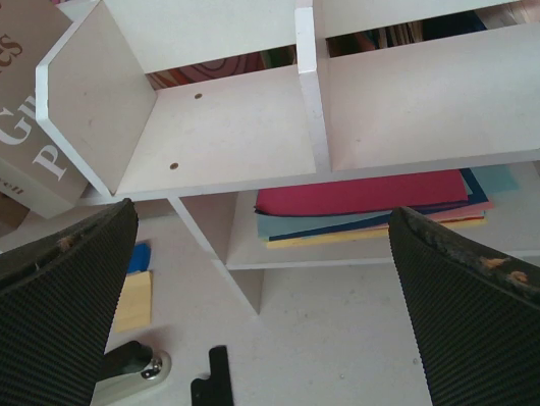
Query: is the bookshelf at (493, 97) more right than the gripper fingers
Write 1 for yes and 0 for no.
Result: 1
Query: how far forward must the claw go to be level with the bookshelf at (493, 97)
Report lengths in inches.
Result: I'd say 5.9 inches.
